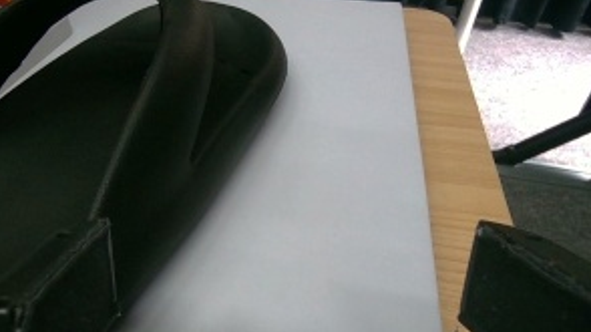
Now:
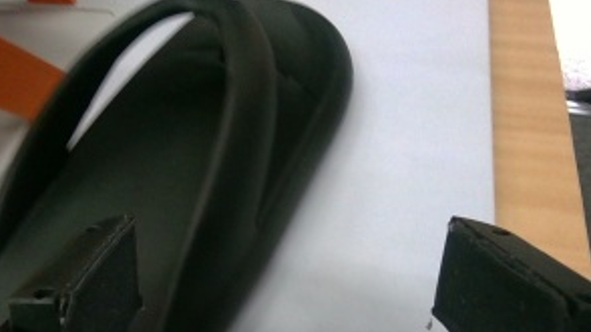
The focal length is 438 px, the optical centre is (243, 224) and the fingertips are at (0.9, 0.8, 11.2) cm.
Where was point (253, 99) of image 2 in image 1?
[190, 54]
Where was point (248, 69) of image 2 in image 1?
[186, 27]
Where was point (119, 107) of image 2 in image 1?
[50, 77]
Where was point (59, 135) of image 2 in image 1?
out of view
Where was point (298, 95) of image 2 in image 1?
[232, 74]
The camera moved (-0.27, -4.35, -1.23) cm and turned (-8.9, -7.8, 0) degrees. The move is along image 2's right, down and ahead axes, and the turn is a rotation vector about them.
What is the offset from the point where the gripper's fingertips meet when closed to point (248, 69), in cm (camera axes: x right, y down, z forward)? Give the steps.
Match in image 1: (186, 27)
Lens distortion: small
With the camera's turn undone = (186, 27) rotated by (8.9, 7.8, 0) degrees = (244, -59)
Shift in y = -59 - 69 = -128 px
Pixels from centre = -59 - 224 = -283 px
Depth = (focal length * move down - pixels from centre * move ahead) / shift = (438 * (-4.35) - (-283) * (-1.23)) / (-128) = (-1905.3 - 348.09) / (-128) = -2253.39 / (-128) = 17.6 cm
Right of the camera = (x - centre x) * depth / focal length = (248 - 243) * 17.6 / 438 = 0.2 cm
Down from the camera = (y - centre y) * depth / focal length = (69 - 224) * 17.6 / 438 = -6.2 cm
Offset = (right, down, depth) - fingertips = (0.2, -6.2, 17.6) - (0.9, 0.8, 11.2) = (-0.7, -7.0, 6.4) cm
Between the fingers? no
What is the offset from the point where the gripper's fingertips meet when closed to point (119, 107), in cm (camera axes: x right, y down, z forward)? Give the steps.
Match in image 1: (50, 77)
Lens distortion: small
With the camera's turn undone = (50, 77) rotated by (8.9, 7.8, 0) degrees = (108, 6)
Shift in y = 6 - 107 = -101 px
Pixels from centre = 6 - 224 = -218 px
Depth = (focal length * move down - pixels from centre * move ahead) / shift = (438 * (-4.35) - (-218) * (-1.23)) / (-101) = (-1905.3 - 268.14) / (-101) = -2173.44 / (-101) = 21.5 cm
Right of the camera = (x - centre x) * depth / focal length = (119 - 243) * 21.5 / 438 = -6.1 cm
Down from the camera = (y - centre y) * depth / focal length = (107 - 224) * 21.5 / 438 = -5.7 cm
Offset = (right, down, depth) - fingertips = (-6.1, -5.7, 21.5) - (0.9, 0.8, 11.2) = (-7.0, -6.5, 10.3) cm
Between the fingers? no
